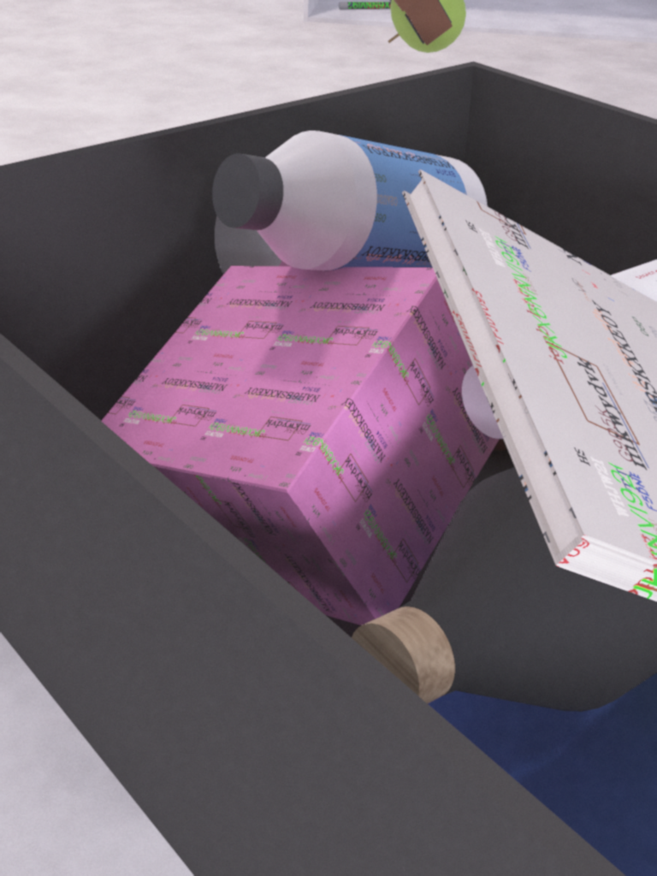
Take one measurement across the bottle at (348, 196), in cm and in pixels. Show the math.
Physical size ≈ 5.7 cm
Endpoints: (334, 269), (360, 140)
Size in the image = sqrt((360 - 334)^2 + (269 - 140)^2) = 132 px
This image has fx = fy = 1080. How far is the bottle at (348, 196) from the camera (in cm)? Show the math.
Distance from the camera = focal length * physical size / size in the image = 1080 * 5.7 / 132 = 46.6 cm
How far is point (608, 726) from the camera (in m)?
0.45
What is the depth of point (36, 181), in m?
0.52
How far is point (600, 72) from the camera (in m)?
1.29
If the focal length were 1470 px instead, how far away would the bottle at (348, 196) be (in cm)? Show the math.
Distance from the camera = focal length * physical size / size in the image = 1470 * 5.7 / 132 = 63.5 cm
